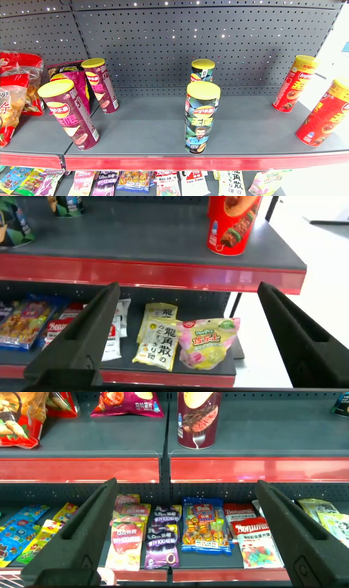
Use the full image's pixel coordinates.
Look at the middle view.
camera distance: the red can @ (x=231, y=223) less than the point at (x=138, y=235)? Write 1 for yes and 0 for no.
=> 1
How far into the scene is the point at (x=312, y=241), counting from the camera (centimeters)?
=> 244.3
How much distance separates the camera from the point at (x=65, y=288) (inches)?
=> 28.8
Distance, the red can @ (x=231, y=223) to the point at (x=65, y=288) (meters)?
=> 0.719
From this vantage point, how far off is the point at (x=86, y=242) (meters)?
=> 0.308
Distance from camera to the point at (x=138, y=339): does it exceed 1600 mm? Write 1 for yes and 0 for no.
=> 0
